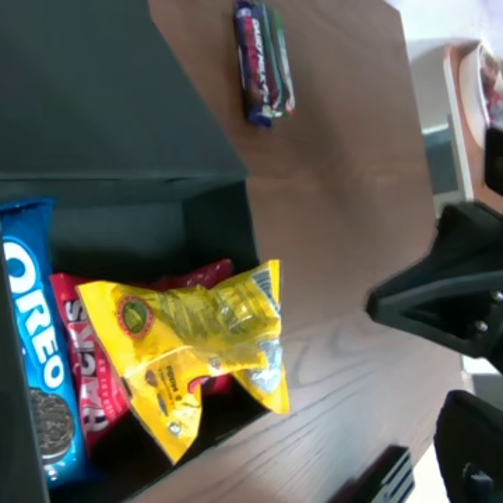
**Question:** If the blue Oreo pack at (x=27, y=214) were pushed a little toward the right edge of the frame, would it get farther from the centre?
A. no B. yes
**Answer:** A

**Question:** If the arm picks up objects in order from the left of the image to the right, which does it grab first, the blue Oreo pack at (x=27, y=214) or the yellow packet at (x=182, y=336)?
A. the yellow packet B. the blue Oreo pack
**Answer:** B

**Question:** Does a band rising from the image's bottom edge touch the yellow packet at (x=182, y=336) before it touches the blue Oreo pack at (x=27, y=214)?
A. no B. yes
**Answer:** B

